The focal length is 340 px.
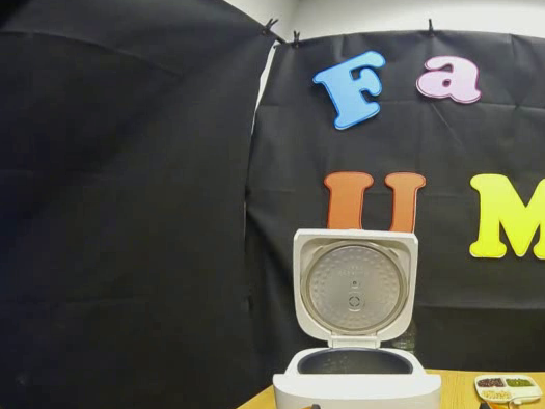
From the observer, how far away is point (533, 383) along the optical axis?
0.45 metres

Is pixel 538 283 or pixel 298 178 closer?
pixel 538 283

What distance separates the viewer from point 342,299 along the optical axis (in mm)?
575

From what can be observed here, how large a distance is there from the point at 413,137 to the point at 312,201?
385 millimetres

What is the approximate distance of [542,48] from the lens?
0.80 metres

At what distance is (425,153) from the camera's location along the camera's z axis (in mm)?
921

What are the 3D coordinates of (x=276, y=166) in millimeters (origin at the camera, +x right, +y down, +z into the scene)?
(8, -139, 1095)

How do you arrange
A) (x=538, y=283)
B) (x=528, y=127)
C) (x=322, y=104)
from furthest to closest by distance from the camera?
(x=322, y=104) > (x=528, y=127) > (x=538, y=283)

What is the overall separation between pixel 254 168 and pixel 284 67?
1.530 ft

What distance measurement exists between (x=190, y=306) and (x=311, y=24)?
1.29 meters

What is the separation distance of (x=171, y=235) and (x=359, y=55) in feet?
3.01

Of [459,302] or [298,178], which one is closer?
[459,302]

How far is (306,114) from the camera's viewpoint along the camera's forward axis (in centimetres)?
111.5

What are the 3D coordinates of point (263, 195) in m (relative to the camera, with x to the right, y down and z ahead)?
(-0.032, -0.033, 1.086)

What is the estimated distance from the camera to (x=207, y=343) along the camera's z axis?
0.87 m

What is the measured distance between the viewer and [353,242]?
55.8cm

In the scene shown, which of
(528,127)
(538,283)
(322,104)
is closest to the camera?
(538,283)

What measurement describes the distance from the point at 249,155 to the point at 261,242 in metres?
0.34

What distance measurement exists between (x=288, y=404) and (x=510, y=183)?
88.6cm

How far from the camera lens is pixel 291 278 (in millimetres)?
988

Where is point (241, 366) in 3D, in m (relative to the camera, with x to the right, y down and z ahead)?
(-0.138, 0.548, 0.931)

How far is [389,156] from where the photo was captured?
3.171ft

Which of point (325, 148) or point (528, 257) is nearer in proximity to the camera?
point (528, 257)
